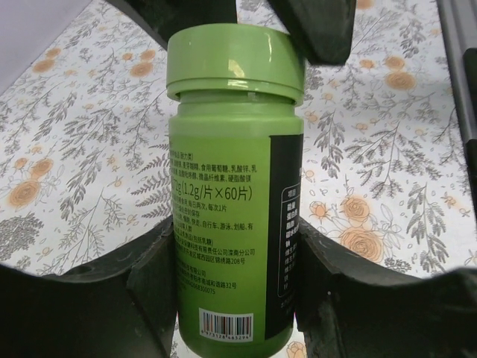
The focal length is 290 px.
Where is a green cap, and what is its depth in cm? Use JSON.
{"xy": [212, 56], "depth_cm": 8.2}
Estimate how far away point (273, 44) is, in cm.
8.4
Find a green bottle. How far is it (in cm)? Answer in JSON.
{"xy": [235, 76], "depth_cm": 8.2}
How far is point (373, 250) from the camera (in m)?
0.284
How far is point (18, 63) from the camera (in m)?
0.548
